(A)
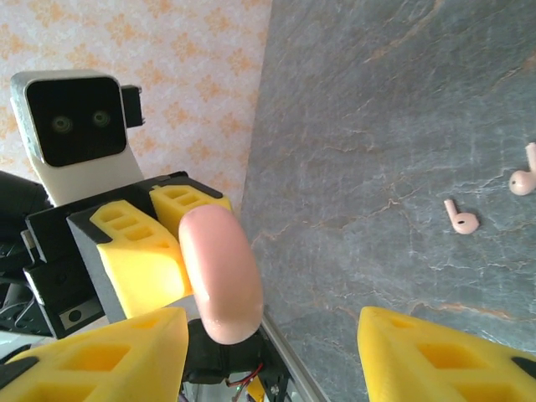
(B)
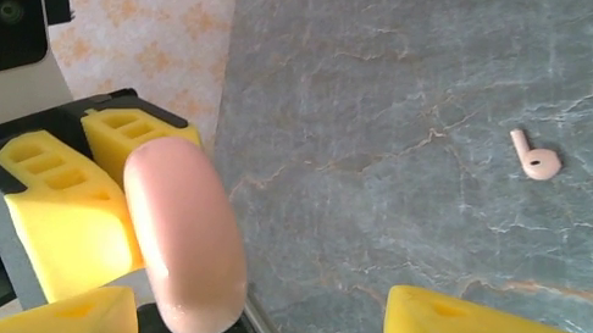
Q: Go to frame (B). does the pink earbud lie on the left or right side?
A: right
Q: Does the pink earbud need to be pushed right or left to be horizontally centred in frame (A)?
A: left
